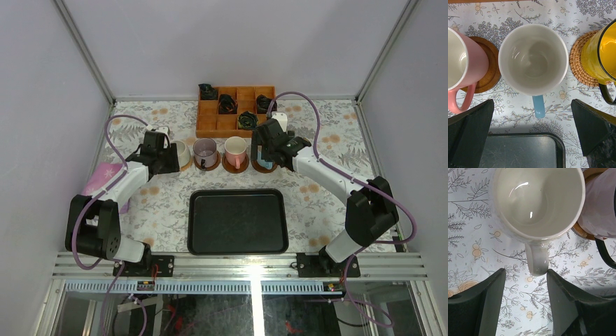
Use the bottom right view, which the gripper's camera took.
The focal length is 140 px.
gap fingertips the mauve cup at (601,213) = 3.9 inches
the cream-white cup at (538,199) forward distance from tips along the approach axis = 3.9 inches
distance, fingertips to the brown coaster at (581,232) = 4.5 inches
